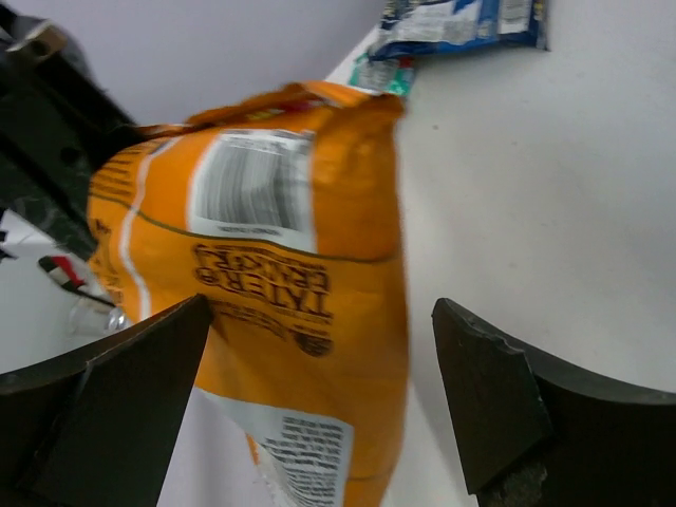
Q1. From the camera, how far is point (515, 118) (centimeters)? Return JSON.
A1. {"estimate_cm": 41.9}

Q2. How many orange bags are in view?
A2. There is one orange bag.

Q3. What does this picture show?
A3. An orange snack bag is close to the camera between black gripper fingers, with a pale surface and a blue packet behind it.

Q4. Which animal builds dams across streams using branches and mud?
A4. A beaver

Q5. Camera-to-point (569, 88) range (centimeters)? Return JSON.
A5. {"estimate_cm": 38.9}

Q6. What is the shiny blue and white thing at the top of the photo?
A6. It looks like a packet or wrapper.

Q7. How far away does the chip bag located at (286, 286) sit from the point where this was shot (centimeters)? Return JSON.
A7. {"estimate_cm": 12.9}

